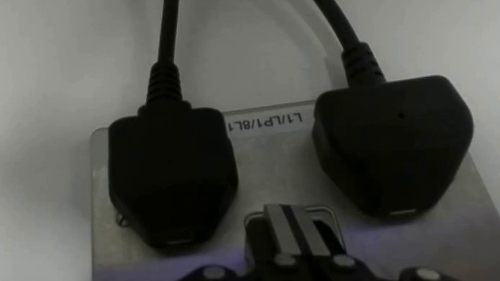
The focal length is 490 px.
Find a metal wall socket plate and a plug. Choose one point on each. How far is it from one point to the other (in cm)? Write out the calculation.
Metal wall socket plate: pixel (453, 241), depth ≈ 17.4 cm
Plug: pixel (393, 130), depth ≈ 16.7 cm
Offset across the image ≈ 4.5 cm
Depth offset = 17.4 − 16.7 = 0.7 cm
Straight-line distance = √(offset across the image² + depth offset²) = √(4.5² + 0.7²) = 4.6 cm
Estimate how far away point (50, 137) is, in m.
0.21
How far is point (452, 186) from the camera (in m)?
0.18
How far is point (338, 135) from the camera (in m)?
0.17
